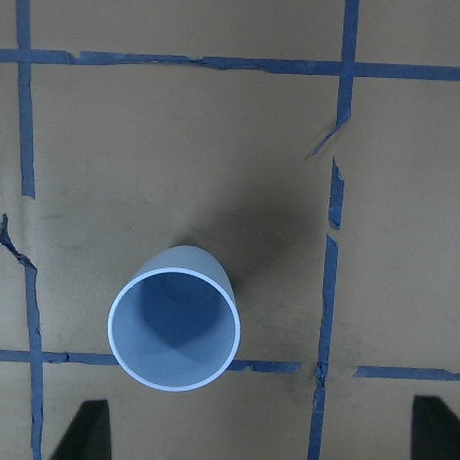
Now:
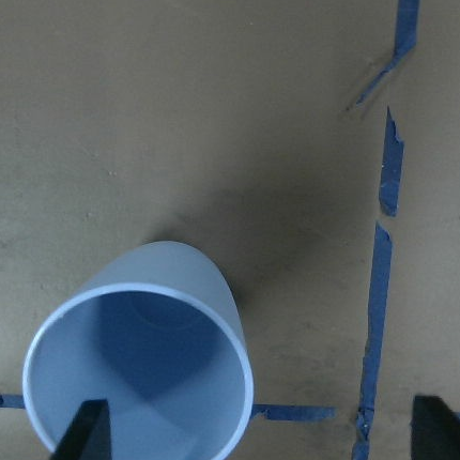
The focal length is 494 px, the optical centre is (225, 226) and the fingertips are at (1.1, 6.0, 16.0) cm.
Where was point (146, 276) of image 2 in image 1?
[179, 265]
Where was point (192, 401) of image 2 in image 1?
[201, 346]
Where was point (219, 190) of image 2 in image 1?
[220, 212]
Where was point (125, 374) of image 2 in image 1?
[159, 332]
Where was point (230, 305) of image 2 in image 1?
[229, 287]
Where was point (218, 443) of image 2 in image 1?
[217, 365]
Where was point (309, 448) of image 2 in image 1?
[283, 392]
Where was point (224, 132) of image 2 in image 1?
[224, 173]
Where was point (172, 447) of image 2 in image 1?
[190, 371]
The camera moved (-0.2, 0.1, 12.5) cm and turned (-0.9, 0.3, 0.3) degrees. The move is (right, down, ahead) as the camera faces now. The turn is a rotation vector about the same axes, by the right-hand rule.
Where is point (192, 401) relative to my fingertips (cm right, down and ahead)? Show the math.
Match in image 1: (201, 346)
Lens distortion: small
With the camera's turn undone = (201, 346) rotated by (0.9, -0.3, -0.3) degrees = (199, 338)
Disparity in y = 338 - 401 = -63 px
Pixels from centre = 338 - 226 = 112 px
Depth = (focal length * move down - pixels from centre * move ahead) / disparity = (494 * 0.1 - 112 * 12.5) / (-63) = (49.4 - 1400) / (-63) = -1350.6 / (-63) = 21.4 cm
Right of the camera = (x - centre x) * depth / focal length = (192 - 225) * 21.4 / 494 = -1.4 cm
Down from the camera = (y - centre y) * depth / focal length = (401 - 226) * 21.4 / 494 = 7.6 cm
From the fingertips = (right, down, depth) - fingertips = (-1.4, 7.6, 21.4) - (1.1, 6.0, 16.0) = (-2.5, 1.6, 5.4) cm
Would the fingertips close on that exact spot? no
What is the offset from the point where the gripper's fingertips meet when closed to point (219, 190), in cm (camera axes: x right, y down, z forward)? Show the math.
Match in image 1: (220, 212)
Lens distortion: small, but the point shifts too little to triangulate reliably
Depth ~ 25.6 cm
Right of the camera = (x - centre x) * depth / focal length = (219 - 225) * 25.6 / 494 = -0.3 cm
Down from the camera = (y - centre y) * depth / focal length = (190 - 226) * 25.6 / 494 = -1.9 cm
From the fingertips = (right, down, depth) - fingertips = (-0.3, -1.9, 25.6) - (1.1, 6.0, 16.0) = (-1.4, -7.9, 9.6) cm
Would the fingertips close on that exact spot? no
